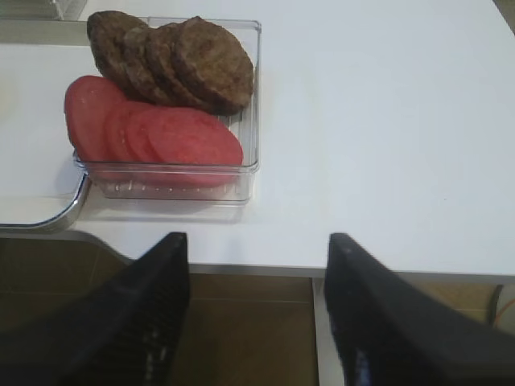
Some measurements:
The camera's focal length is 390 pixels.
The fingertips would come level with the red round slice at pixel (188,136) after a forward move of 21.0 centimeters.
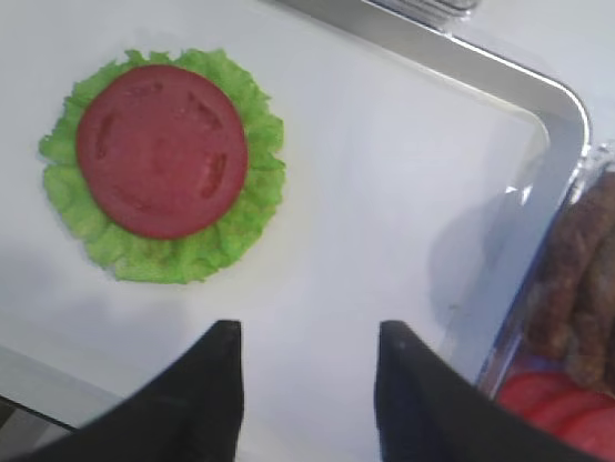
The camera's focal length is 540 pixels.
The fingertips would come level with the red round slice at pixel (161,141) after a forward move of 16.5 centimeters.
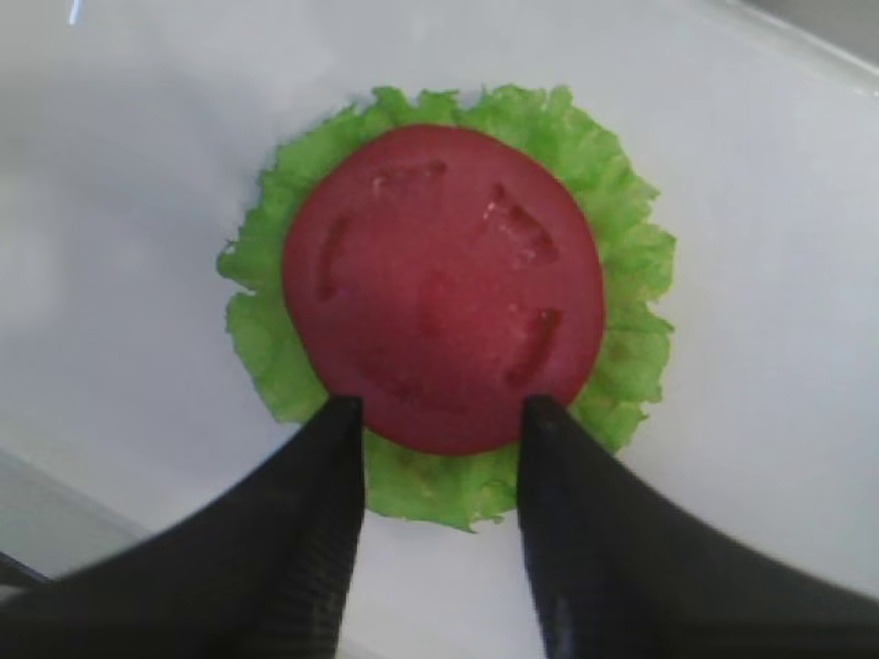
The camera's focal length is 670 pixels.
The fingertips would come level with the lettuce after a forward move of 5.3 centimeters.
